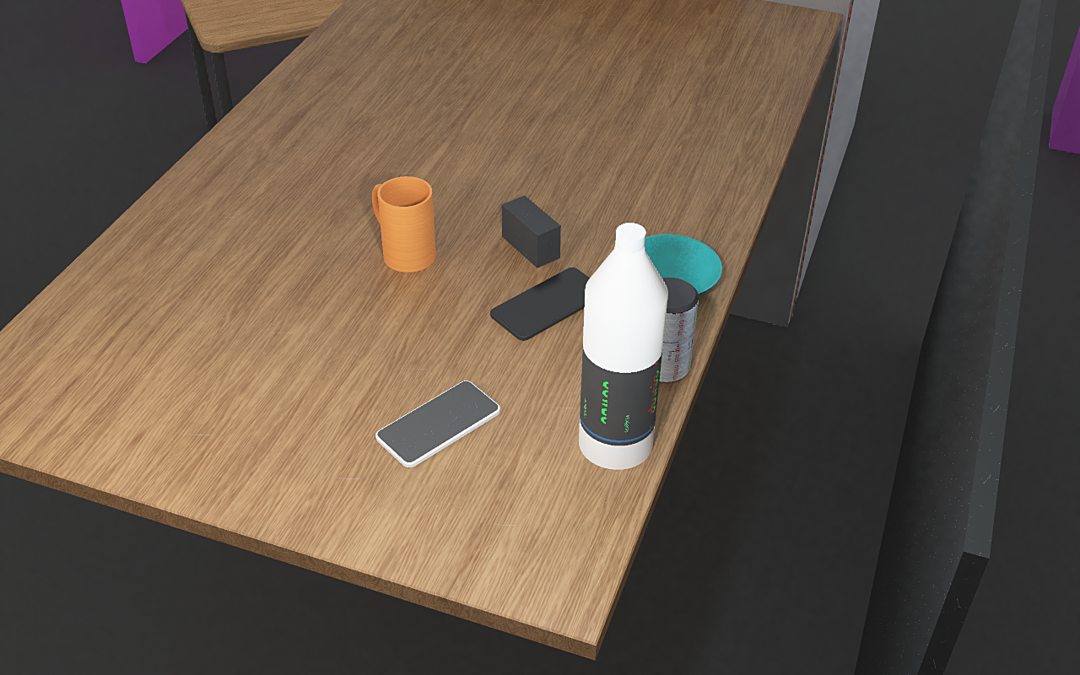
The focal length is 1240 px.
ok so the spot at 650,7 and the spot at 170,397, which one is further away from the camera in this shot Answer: The spot at 650,7.
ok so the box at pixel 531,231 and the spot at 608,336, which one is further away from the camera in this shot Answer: The box at pixel 531,231.
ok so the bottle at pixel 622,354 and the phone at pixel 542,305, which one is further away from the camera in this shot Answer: The phone.
